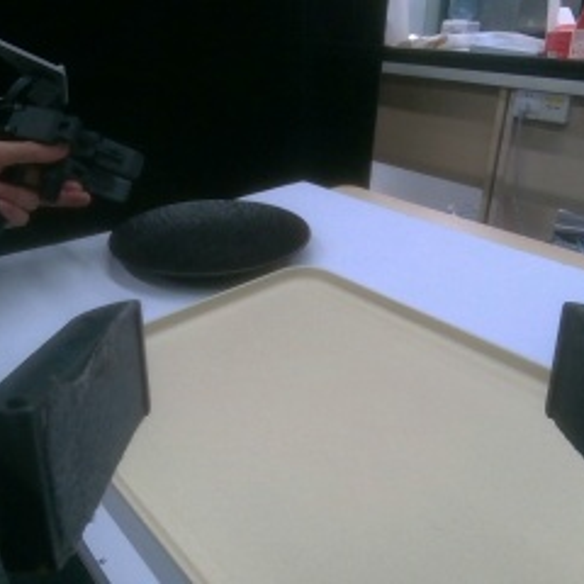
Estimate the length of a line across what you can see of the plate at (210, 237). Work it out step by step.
Real span ≈ 19.9 cm
Edge pixels: (110, 243), (305, 243)
Span in pixels = 305 - 110 = 195 px
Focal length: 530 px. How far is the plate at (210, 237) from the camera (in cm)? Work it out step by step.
Depth = focal length · real span / span in pixels = 530 · 19.9 / 195 = 54.1 cm
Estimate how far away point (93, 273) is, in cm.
50.7
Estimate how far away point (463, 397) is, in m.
0.35
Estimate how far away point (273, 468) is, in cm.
29.4
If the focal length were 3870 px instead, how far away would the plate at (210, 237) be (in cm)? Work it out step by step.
Depth = focal length · real span / span in pixels = 3870 · 19.9 / 195 = 394.9 cm
